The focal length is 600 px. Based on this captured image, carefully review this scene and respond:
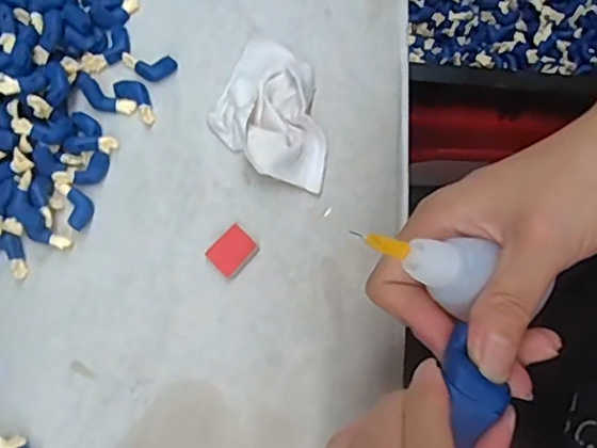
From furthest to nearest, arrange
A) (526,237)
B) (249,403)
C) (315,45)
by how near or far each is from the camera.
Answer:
1. (315,45)
2. (249,403)
3. (526,237)

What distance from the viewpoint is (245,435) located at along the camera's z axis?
289mm

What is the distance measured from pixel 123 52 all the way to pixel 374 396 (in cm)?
21.9

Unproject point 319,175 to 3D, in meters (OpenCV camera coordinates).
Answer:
(0.011, -0.025, 0.307)

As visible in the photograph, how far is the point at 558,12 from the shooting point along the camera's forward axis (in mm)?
560

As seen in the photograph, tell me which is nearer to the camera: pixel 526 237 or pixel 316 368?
pixel 526 237

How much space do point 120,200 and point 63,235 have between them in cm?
3.3

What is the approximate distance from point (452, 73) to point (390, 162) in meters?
0.221

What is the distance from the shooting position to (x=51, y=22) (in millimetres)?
305

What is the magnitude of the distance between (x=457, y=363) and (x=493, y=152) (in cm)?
46.0

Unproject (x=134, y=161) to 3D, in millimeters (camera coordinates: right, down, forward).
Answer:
(-85, -32, 312)

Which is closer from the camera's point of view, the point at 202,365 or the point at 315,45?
the point at 202,365

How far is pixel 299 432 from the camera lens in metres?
0.288

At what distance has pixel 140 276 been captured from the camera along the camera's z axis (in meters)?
0.303

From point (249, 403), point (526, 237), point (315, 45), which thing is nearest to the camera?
point (526, 237)

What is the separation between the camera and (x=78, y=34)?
311 mm

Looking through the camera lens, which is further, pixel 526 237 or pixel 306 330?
pixel 306 330

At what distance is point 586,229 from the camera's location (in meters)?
0.205

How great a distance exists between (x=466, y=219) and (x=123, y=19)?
216 millimetres

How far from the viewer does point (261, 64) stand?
319 millimetres

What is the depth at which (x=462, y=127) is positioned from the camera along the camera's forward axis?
58.4cm

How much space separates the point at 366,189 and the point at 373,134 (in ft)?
0.096

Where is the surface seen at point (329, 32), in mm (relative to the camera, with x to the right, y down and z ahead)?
(17, -104, 326)
